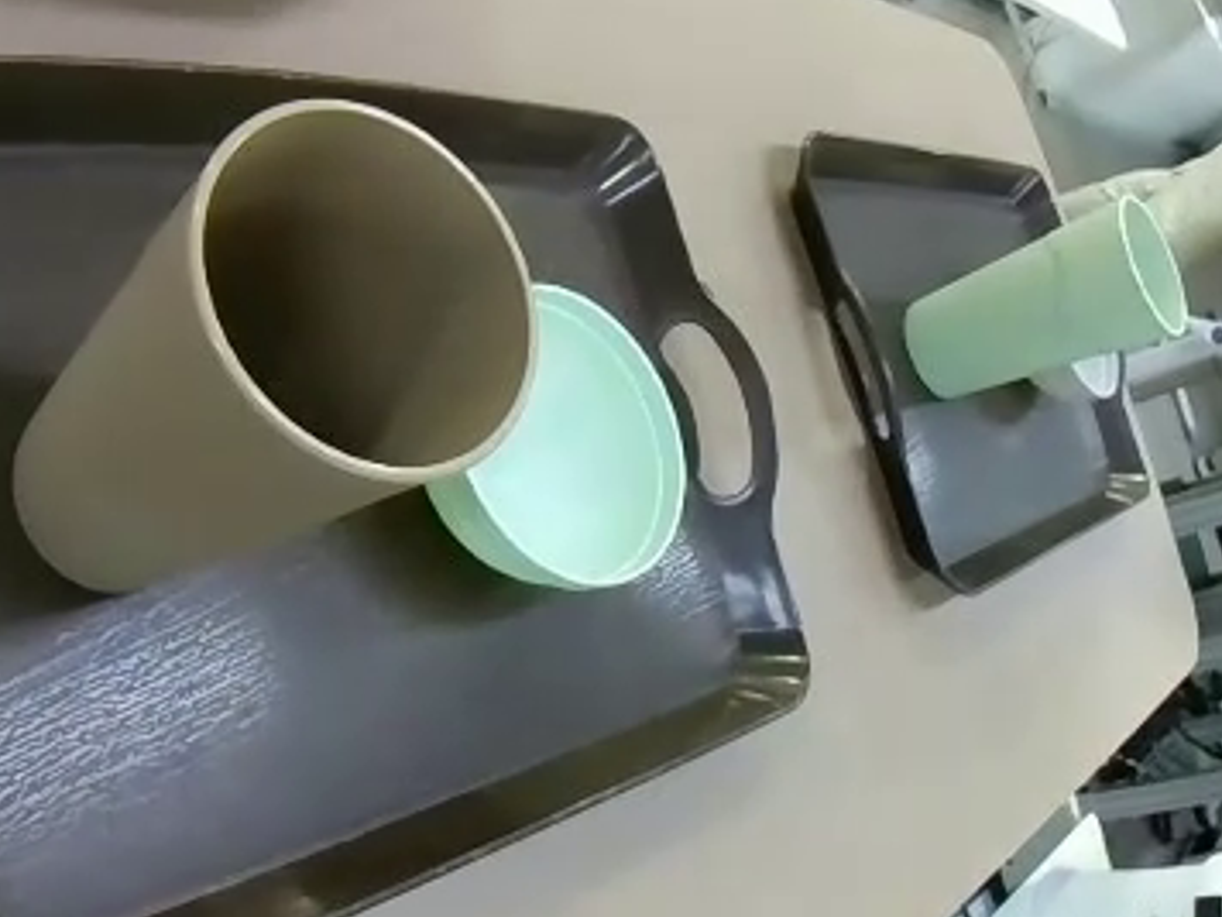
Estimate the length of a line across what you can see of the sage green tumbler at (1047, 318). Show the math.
Real size ≈ 7.3 cm
Opposite edges: (1014, 250), (1069, 361)
Size in pixels = √((1069 - 1014)² + (361 - 250)²) = 124 px
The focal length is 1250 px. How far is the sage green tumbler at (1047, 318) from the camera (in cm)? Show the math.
Distance from the camera = focal length · real size / size in pixels = 1250 · 7.3 / 124 = 73.6 cm
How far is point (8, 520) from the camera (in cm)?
32.5
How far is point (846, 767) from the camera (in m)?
0.618
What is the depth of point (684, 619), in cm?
54.4
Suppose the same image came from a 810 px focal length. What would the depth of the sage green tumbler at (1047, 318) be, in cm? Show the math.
Distance from the camera = focal length · real size / size in pixels = 810 · 7.3 / 124 = 47.7 cm
